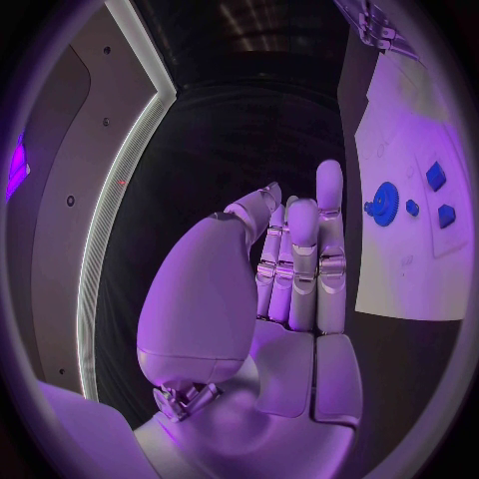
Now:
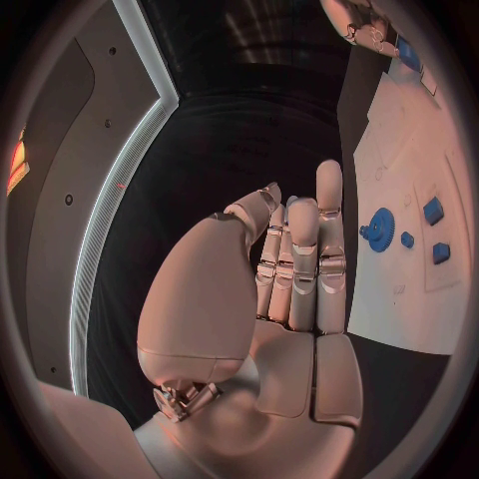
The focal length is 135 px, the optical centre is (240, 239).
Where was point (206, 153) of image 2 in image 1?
[206, 143]
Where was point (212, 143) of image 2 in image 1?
[211, 133]
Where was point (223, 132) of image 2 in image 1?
[222, 121]
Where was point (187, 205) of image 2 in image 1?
[189, 195]
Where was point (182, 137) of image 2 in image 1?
[181, 129]
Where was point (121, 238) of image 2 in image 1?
[124, 234]
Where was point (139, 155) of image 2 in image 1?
[138, 151]
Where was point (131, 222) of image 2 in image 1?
[133, 217]
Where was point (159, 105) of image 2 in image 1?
[156, 99]
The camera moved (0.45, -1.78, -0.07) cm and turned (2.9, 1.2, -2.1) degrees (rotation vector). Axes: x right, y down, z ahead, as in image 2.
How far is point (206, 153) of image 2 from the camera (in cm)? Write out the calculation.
Same point in image 1: (206, 143)
Lens distortion: too large to triangulate
Depth ≈ 84.1 cm
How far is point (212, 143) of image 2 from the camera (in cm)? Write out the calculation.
Same point in image 1: (211, 133)
Lens distortion: too large to triangulate
Depth ≈ 85.5 cm
